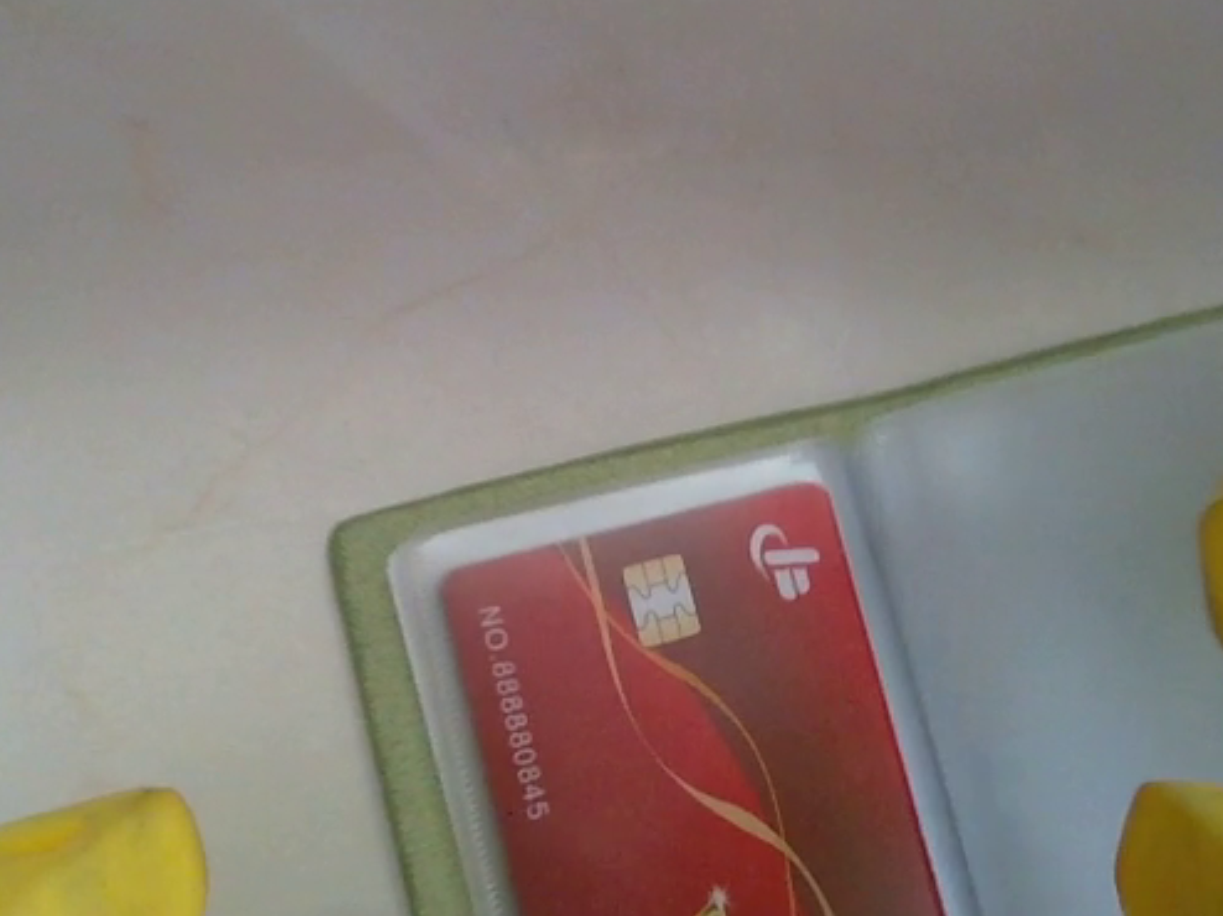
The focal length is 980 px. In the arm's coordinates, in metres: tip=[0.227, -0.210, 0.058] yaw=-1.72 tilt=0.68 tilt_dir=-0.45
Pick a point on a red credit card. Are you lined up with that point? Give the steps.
Red credit card: pixel (699, 783)
Where the gripper would land, going straight down: (599, 796)
Offset right in the image: about 0.014 m
Offset up in the image: about 0.001 m
Image right, in the arm's axes = (cos(yaw), sin(yaw)) = (cos(-1.72), sin(-1.72)) = (-0.149, -0.989)
Image up, in the arm's axes = (-sin(yaw), cos(yaw)) = (0.989, -0.149)
Move = offset right * image right + offset up * image up = 0.014 * (-0.149, -0.989) + 0.001 * (0.989, -0.149) = (-0.001, -0.014) m
Target = tip + move = (0.227, -0.210) + (-0.001, -0.014) = (0.226, -0.224) m
Length of the move = sqrt((-0.001)^2 + (-0.014)^2) = 0.014 m
Lined up (within 0.02 m)? 0.014 < 0.02, so yes
